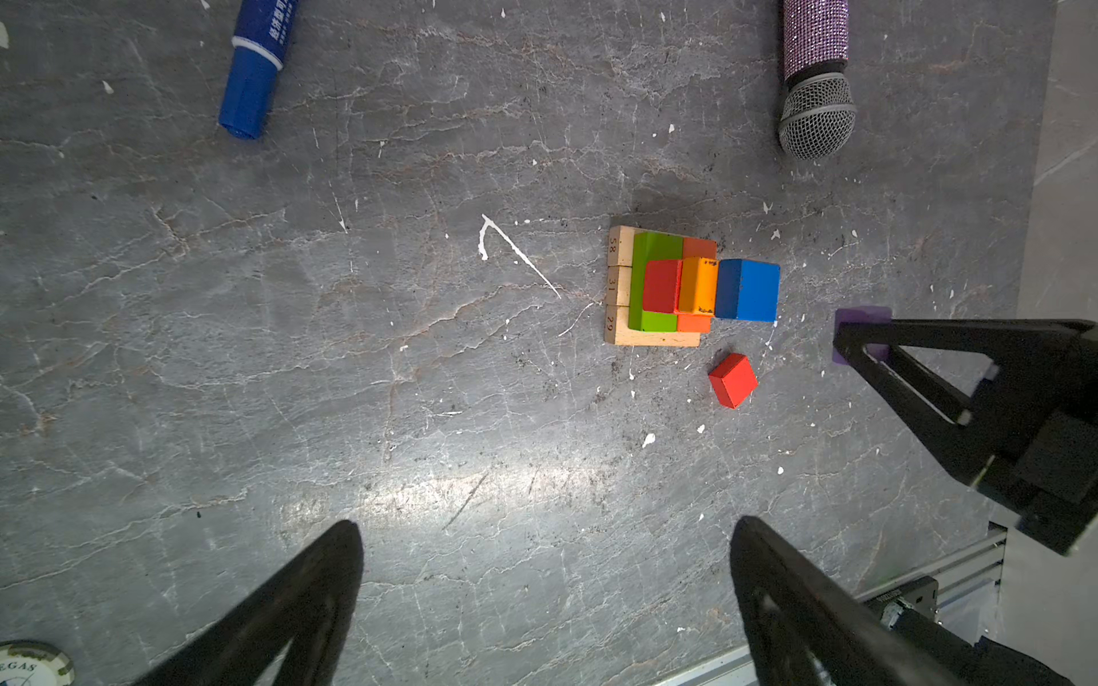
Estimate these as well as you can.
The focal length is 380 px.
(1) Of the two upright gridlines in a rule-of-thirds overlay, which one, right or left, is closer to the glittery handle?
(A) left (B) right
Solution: B
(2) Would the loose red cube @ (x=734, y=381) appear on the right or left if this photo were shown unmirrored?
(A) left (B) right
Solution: B
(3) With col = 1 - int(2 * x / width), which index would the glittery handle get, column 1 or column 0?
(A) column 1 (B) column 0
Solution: B
